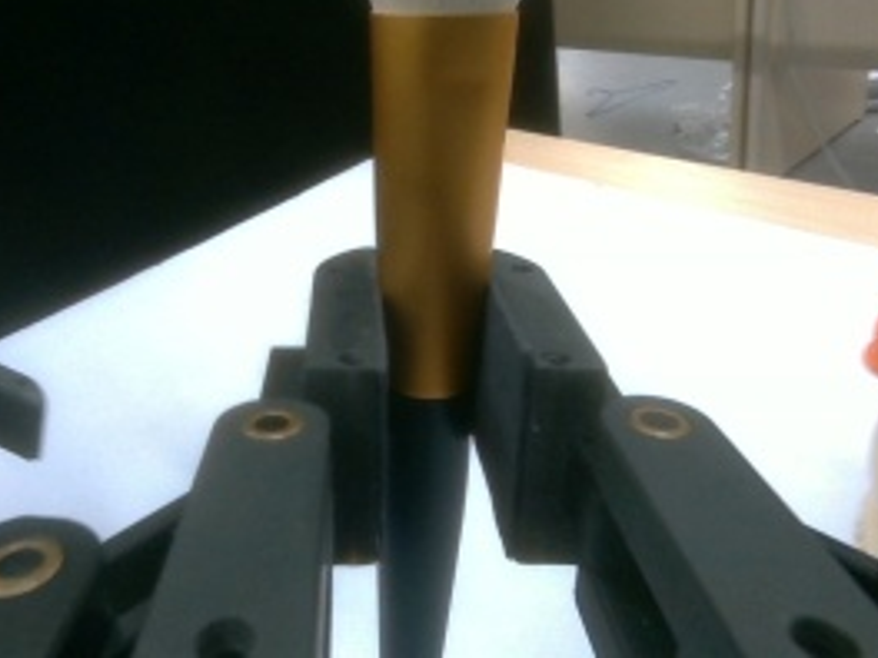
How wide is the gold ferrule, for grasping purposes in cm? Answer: 1.5cm.
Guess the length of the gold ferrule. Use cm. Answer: 4.8cm.
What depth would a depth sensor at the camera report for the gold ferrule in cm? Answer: 7.9cm.
